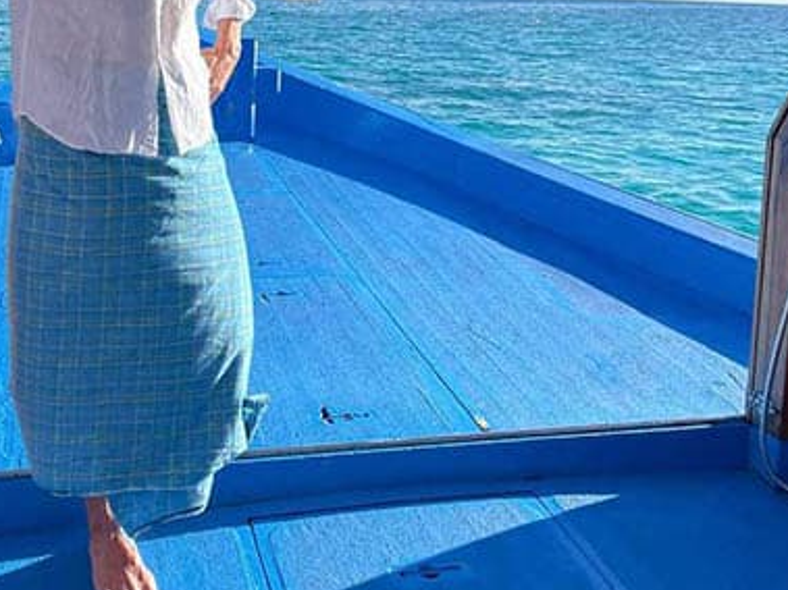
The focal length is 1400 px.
the blue sarong @ (x=129, y=323) breadth:
43 centimeters.
the blue sarong @ (x=129, y=323) distance from lens:
251 centimeters.
